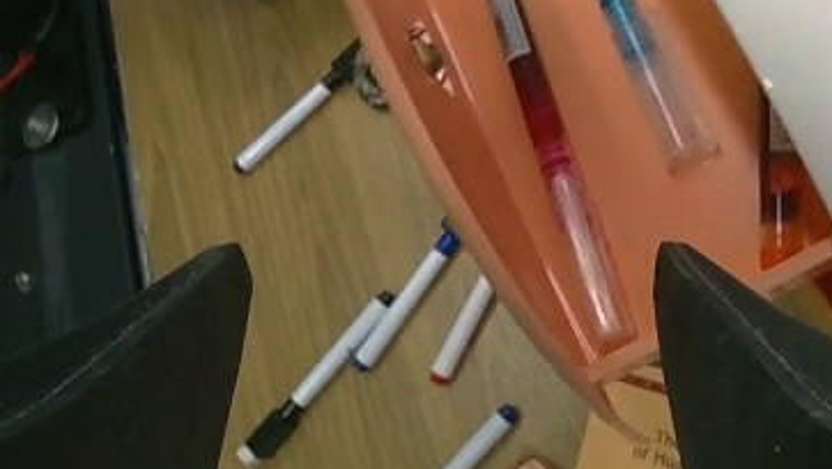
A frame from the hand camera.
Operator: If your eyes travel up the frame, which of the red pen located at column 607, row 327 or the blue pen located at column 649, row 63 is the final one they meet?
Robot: the blue pen
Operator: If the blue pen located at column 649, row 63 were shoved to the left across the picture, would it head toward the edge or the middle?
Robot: the middle
